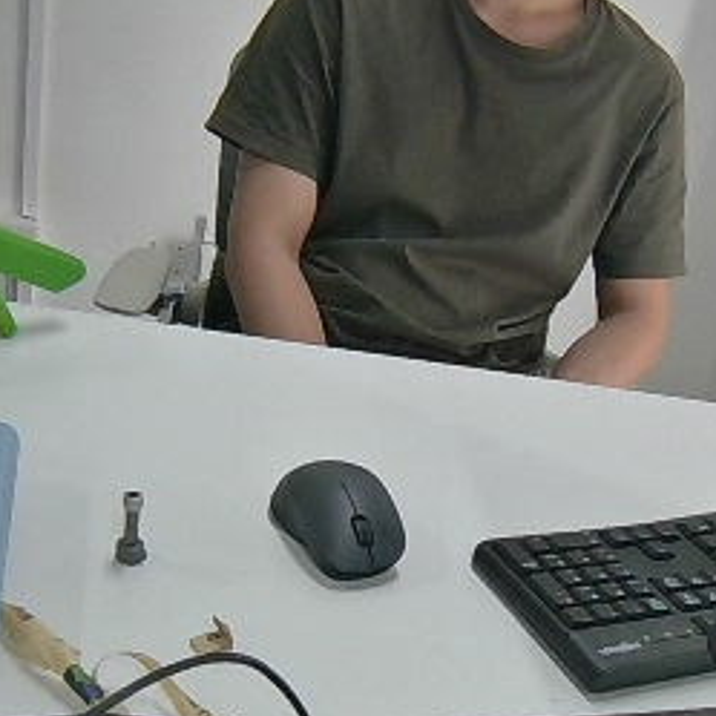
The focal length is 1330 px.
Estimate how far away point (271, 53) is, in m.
1.35
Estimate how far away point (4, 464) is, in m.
0.74
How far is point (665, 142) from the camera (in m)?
1.43
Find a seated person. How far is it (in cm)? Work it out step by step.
Pixel: (458, 125)
Endpoints: (211, 114), (682, 121)
Apparent size = sqrt((682 - 211)**2 + (121 - 114)**2) = 471 px
Real size ~ 49.9 cm
Depth = focal length * real size / apparent size = 1330 * 49.9 / 471 = 140.9 cm
